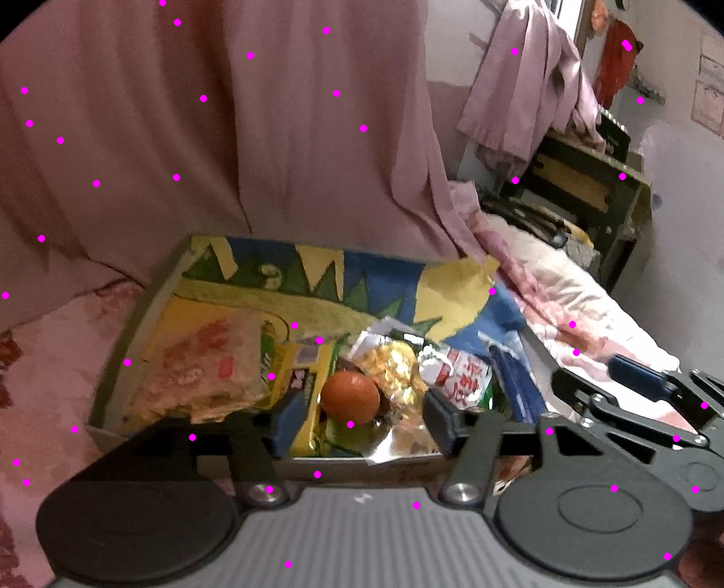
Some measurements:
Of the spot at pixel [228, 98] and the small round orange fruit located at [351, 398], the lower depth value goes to the small round orange fruit located at [351, 398].
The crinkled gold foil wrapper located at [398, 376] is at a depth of 240 mm.
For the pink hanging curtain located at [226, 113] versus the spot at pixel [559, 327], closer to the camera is the pink hanging curtain located at [226, 113].
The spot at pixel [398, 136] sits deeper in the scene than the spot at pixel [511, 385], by 172 mm.
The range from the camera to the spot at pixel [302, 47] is 312 mm.
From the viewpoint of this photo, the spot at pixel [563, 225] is 562 mm away.
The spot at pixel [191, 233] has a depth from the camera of 349 mm.
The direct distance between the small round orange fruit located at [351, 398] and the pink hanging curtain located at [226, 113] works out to 341 mm.
